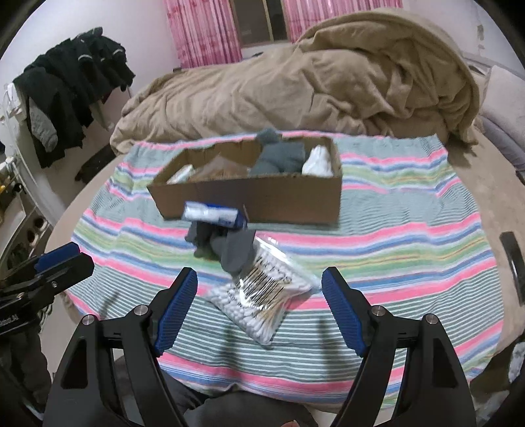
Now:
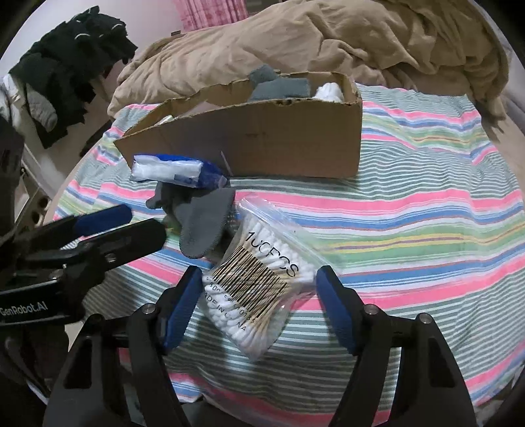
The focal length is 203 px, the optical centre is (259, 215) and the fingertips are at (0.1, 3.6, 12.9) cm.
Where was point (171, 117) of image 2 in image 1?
[192, 168]
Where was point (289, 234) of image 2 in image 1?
[286, 260]
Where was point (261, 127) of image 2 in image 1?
[273, 191]
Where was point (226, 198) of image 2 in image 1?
[251, 236]
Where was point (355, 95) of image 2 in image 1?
[338, 168]
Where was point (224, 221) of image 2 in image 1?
[249, 249]
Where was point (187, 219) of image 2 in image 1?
[225, 247]
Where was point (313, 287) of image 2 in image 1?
[300, 291]
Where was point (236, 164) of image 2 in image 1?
[252, 213]
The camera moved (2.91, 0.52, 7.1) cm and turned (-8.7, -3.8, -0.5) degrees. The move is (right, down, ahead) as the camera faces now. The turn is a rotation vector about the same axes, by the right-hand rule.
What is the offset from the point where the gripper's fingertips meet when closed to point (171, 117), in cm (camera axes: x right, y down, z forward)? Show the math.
In image 1: (192, 168)
Lens distortion: too large to triangulate
Estimated depth ≈ 22.6 cm
Right of the camera ≈ -11.6 cm
Down from the camera ≈ -12.9 cm
Offset = (right, down, depth) − fingertips = (-11.6, -12.9, 22.6) − (0.1, 3.6, 12.9) = (-11.7, -16.5, 9.7) cm
Would the fingertips close on that exact spot? no
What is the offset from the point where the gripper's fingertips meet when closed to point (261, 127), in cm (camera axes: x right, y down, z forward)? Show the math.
In image 1: (273, 191)
Lens distortion: too large to triangulate
Estimated depth ≈ 13.7 cm
Right of the camera ≈ 0.1 cm
Down from the camera ≈ -6.3 cm
Offset = (right, down, depth) − fingertips = (0.1, -6.3, 13.7) − (0.1, 3.6, 12.9) = (0.0, -9.9, 0.8) cm
Would the fingertips close on that exact spot? no
